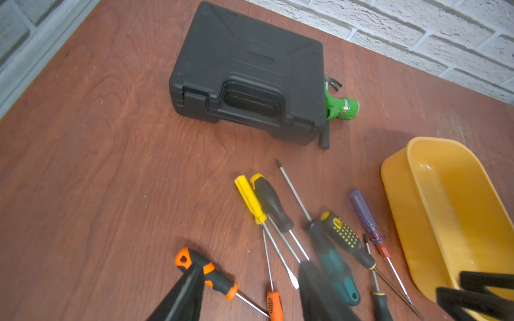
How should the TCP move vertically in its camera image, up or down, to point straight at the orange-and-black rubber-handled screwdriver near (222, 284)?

down

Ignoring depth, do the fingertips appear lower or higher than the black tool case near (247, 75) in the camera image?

Lower.

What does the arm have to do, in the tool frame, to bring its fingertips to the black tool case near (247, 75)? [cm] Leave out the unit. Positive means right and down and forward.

(-0.9, -7.8, 23.5)

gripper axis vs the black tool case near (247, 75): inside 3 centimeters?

Nope.

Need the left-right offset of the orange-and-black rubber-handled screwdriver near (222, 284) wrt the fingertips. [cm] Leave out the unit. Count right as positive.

-3.6

